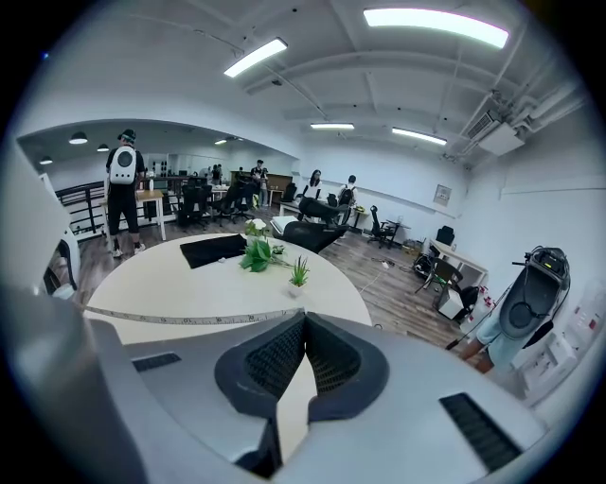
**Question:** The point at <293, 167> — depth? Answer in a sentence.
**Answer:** It's 5.4m away.

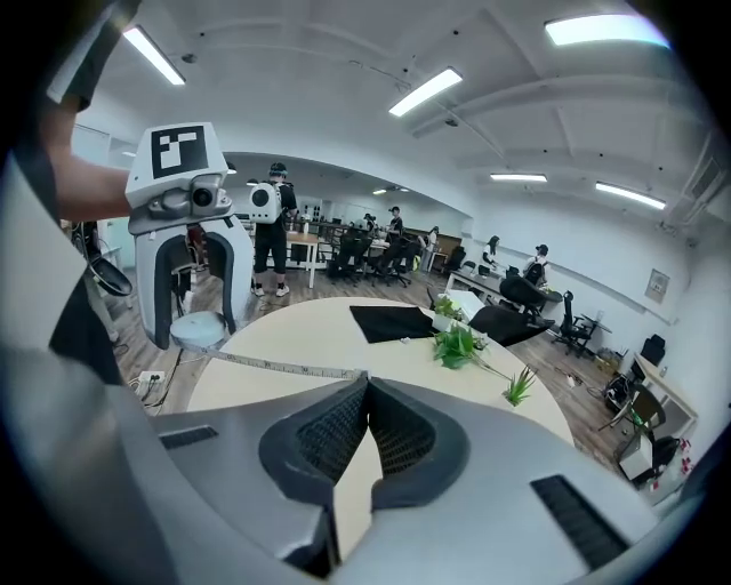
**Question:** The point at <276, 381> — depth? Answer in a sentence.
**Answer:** It's 0.3m away.

